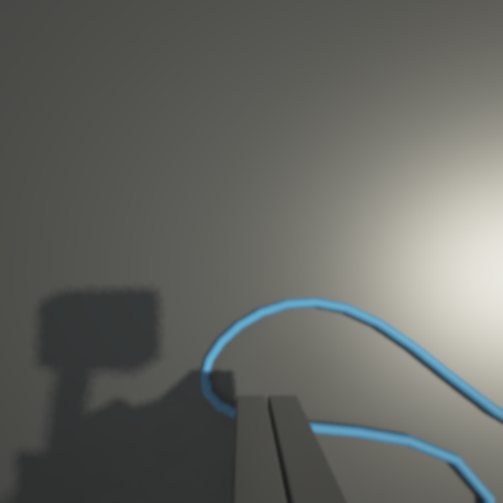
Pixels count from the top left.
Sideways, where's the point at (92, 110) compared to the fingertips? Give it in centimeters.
7 cm left
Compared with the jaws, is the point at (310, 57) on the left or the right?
right
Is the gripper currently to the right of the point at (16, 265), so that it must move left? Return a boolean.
true
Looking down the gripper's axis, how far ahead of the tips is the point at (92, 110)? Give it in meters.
0.09 m
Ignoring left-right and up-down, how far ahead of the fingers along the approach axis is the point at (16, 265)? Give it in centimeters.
8 cm
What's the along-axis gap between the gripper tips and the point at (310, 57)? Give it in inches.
3 in
